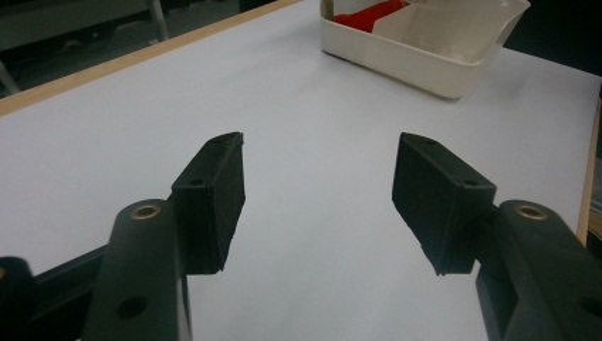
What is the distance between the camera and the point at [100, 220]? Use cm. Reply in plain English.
The camera sees the point at [100, 220] at a depth of 23.5 cm.

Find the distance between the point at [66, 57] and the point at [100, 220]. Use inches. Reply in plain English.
Between the point at [66, 57] and the point at [100, 220], the distance is 79.2 in.

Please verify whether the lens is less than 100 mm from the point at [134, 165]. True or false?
False

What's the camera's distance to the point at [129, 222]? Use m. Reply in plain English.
The z-distance from the camera to the point at [129, 222] is 0.068 m.

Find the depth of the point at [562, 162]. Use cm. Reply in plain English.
In camera coordinates, the point at [562, 162] has a depth of 31.2 cm.

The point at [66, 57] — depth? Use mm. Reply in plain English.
In camera coordinates, the point at [66, 57] has a depth of 1725 mm.

